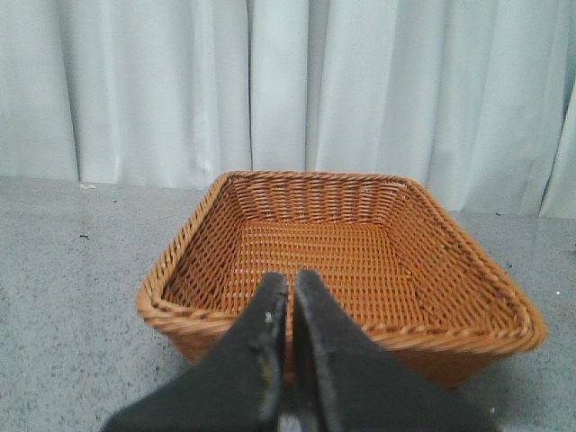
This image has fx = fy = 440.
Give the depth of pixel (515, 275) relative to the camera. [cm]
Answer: It's 46.6 centimeters away.
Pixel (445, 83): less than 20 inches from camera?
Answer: no
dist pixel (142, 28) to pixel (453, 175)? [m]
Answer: Somewhere around 0.497 meters.
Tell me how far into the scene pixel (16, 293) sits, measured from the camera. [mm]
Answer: I'd say 389 millimeters.
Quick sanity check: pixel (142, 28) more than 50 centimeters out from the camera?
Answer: yes
